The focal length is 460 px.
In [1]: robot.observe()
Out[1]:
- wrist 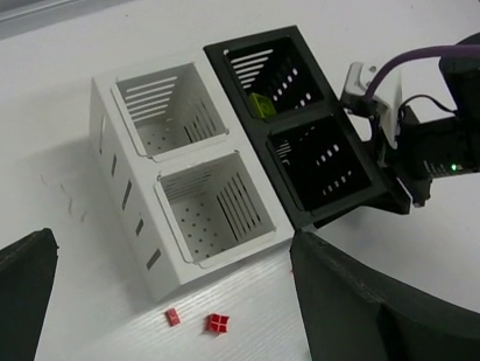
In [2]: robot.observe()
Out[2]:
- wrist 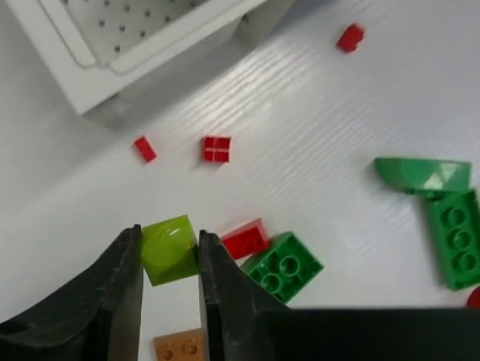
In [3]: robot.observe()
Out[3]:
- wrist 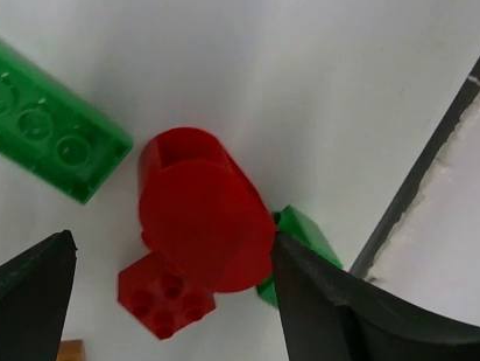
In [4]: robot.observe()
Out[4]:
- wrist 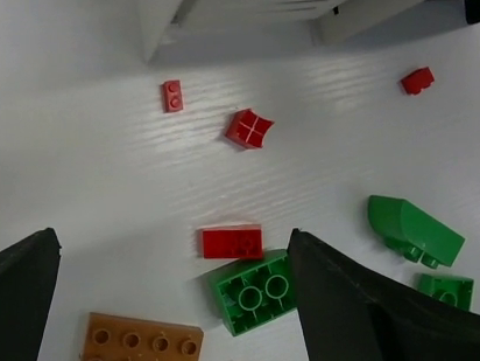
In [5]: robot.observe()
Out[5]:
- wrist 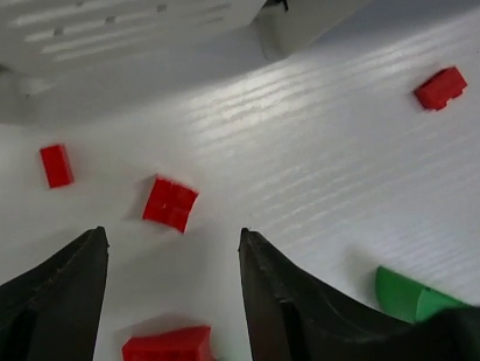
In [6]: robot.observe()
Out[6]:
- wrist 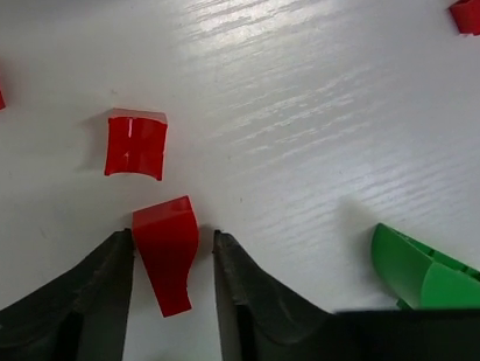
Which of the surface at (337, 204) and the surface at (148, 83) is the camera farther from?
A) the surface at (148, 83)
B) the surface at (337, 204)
B
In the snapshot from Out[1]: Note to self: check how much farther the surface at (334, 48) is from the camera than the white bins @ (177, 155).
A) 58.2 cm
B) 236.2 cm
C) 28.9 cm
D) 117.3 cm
C
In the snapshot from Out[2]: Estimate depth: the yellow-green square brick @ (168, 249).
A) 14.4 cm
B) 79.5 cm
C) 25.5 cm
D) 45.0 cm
A
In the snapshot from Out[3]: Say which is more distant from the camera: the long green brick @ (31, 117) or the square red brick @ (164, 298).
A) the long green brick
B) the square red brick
B
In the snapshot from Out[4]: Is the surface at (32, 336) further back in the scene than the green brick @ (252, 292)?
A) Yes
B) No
B
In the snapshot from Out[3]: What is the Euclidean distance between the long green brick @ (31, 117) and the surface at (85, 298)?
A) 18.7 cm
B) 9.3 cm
B
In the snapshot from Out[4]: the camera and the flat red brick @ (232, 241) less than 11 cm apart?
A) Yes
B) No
B
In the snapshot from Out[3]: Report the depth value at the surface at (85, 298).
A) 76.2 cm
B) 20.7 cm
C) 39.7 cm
B
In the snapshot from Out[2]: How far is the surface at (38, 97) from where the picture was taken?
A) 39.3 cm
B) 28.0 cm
B
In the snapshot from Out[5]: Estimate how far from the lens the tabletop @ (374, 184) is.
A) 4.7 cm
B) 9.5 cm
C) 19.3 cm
C
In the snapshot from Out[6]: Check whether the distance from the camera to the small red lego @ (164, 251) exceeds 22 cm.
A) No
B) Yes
A
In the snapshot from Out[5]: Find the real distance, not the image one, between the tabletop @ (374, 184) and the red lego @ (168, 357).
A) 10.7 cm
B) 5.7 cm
A
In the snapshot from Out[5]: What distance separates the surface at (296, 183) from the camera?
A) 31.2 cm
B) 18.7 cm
B
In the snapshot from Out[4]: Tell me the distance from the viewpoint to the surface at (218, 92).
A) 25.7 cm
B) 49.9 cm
A
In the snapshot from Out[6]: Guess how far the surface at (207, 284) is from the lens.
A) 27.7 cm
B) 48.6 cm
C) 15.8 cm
C
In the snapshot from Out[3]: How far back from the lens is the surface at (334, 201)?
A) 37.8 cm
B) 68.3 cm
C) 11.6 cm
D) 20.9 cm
D
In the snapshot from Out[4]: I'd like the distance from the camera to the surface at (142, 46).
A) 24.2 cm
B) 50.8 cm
A
